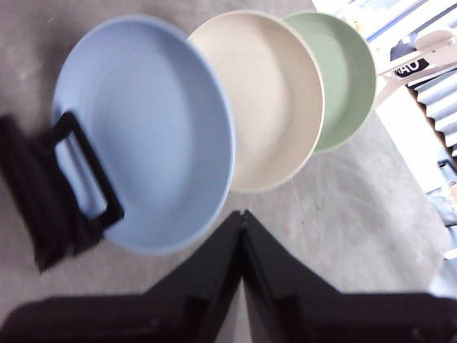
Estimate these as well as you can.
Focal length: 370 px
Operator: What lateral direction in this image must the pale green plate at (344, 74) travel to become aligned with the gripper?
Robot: left
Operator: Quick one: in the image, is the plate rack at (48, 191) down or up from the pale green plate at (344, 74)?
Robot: down
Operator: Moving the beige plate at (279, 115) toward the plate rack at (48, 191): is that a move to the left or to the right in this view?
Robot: left
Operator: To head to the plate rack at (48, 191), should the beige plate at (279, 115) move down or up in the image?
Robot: down
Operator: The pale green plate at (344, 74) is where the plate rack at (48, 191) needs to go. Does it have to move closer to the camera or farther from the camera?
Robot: farther
